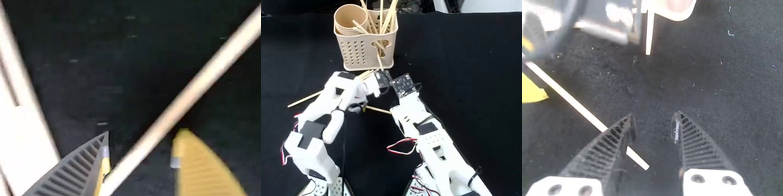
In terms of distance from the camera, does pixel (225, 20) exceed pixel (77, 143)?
no
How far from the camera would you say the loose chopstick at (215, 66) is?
That's 10.2 cm.
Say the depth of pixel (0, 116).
11.7 cm, roughly.
